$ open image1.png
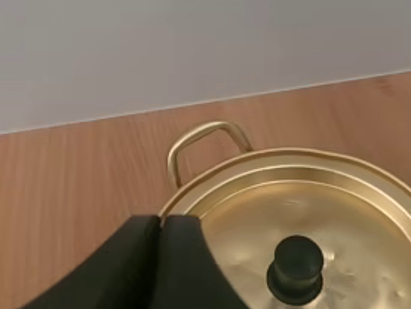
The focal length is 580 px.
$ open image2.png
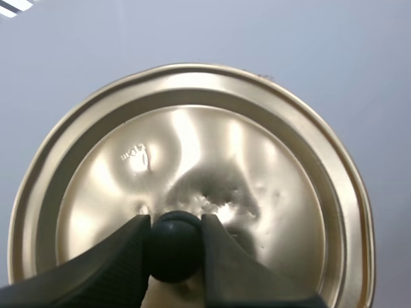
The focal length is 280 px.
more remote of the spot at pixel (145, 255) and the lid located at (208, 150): The lid located at (208, 150).
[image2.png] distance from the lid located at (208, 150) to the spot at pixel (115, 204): 5.9cm.
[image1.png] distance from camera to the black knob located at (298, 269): 27.7cm.
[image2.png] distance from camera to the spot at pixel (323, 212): 14.1cm.
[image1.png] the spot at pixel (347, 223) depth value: 32.0cm.
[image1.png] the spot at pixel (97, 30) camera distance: 40.8cm.
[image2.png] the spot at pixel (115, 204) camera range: 15.1cm.
